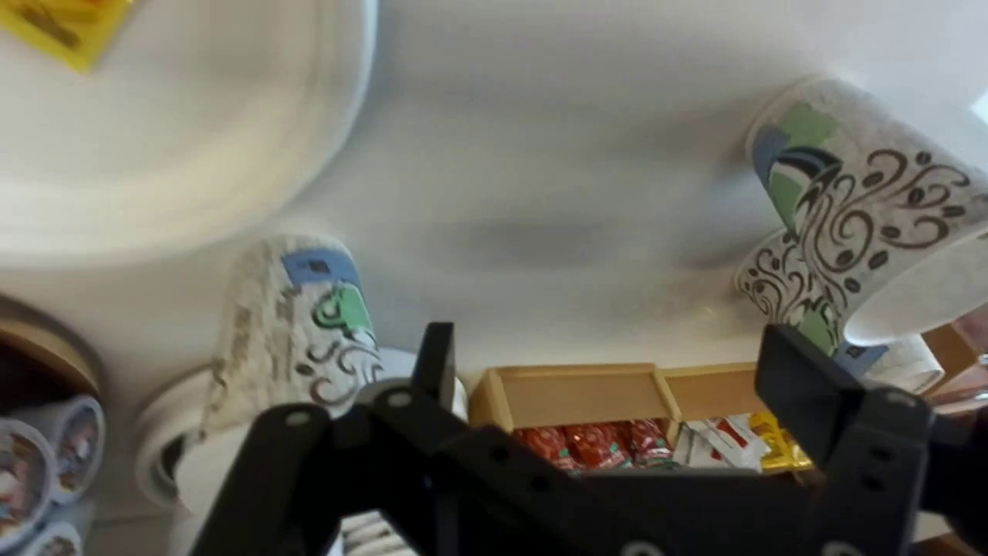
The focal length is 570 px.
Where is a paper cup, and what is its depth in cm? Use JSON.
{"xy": [880, 201], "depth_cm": 22.5}
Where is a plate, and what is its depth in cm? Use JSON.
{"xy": [163, 147], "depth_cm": 21.4}
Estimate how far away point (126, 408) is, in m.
0.344
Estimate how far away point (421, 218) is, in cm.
28.3
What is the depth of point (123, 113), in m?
0.204
